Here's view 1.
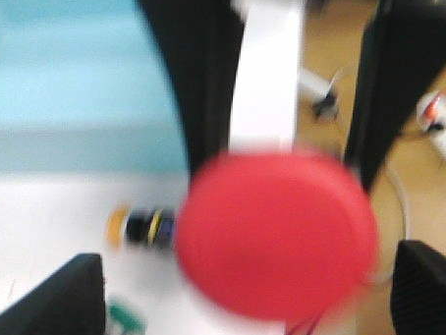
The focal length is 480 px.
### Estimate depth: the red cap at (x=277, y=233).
It's roughly 84 mm from the lens.

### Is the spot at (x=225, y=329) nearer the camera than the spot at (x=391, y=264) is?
yes

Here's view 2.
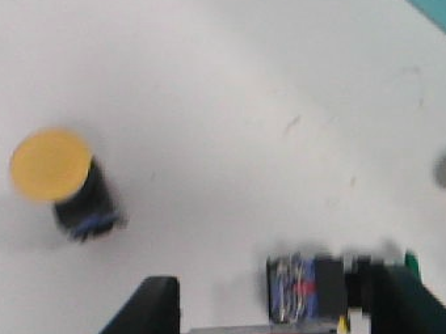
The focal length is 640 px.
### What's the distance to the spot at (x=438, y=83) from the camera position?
The camera is 381 mm from the spot at (x=438, y=83).

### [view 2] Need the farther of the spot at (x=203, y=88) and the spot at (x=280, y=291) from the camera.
The spot at (x=203, y=88) lies farther out.

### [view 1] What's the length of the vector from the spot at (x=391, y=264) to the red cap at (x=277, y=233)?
Around 1114 mm, point to point.

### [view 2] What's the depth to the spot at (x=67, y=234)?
That's 380 mm.

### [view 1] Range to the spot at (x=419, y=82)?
129 mm from the camera.

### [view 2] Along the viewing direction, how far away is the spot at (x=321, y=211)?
Its depth is about 363 mm.

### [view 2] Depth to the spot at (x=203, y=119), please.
Approximately 395 mm.

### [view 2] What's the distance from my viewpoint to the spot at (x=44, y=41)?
Close to 431 mm.

